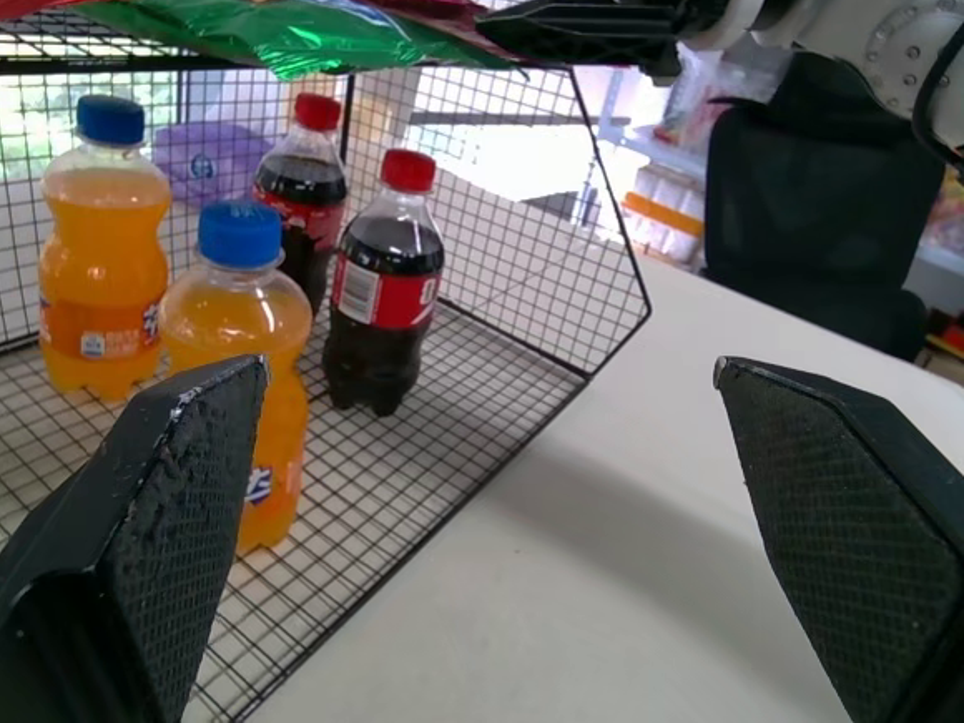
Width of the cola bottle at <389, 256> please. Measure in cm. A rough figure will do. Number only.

5

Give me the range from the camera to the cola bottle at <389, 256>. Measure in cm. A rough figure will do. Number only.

34

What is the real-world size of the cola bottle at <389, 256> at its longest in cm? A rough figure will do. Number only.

14

